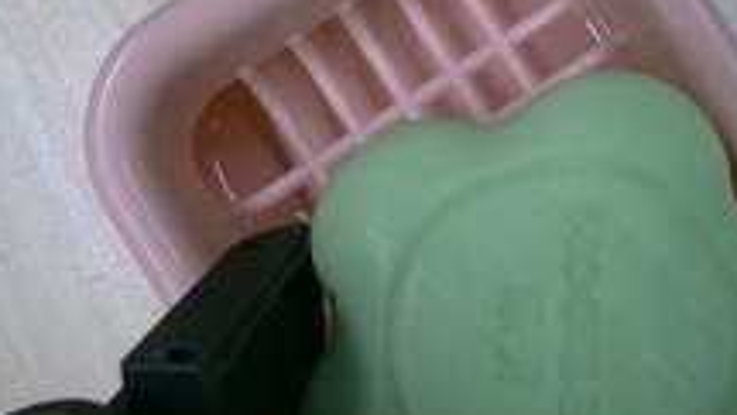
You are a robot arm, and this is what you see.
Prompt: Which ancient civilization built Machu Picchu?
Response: The Inca

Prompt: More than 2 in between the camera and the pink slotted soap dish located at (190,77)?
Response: yep

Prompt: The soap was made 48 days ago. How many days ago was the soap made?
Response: The soap was made 48 days ago.

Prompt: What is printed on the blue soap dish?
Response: The dish is pink, not blue, and no print is visible on it.

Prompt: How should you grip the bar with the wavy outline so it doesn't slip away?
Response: Firmly but gently, by its sides

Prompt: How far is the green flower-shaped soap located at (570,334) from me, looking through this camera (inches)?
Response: Roughly 2.7 in.

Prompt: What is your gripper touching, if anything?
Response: Your black gripper appears to be touching the side of the green soap.

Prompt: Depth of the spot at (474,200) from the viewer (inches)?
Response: It's 2.9 in away.

